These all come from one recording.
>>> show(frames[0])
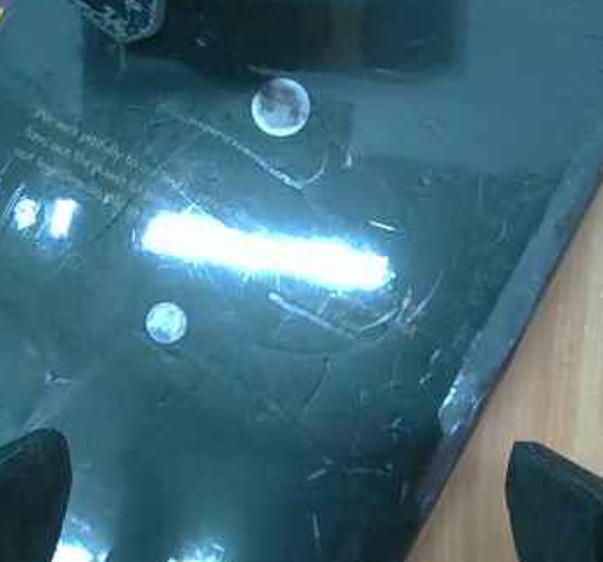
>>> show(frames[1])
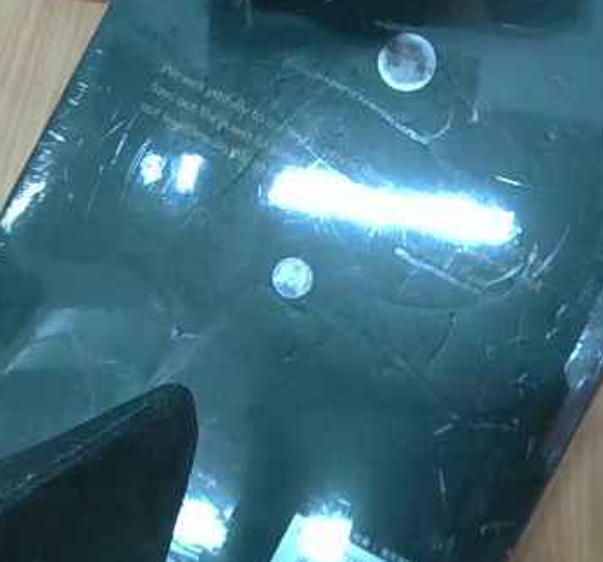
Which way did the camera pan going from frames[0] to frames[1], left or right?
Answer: left
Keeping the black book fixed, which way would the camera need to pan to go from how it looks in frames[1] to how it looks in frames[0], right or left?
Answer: right
